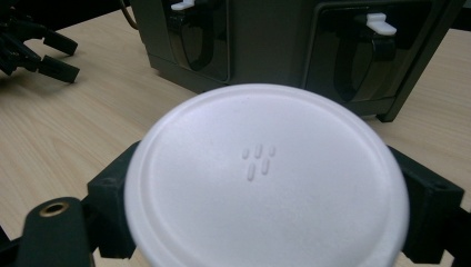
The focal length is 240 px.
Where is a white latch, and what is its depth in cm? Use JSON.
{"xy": [377, 23], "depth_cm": 15.7}
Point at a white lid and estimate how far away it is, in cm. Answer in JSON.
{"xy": [266, 186], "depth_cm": 6.5}
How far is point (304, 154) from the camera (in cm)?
7.1
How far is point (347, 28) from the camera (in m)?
0.166
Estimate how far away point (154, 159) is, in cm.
7.1
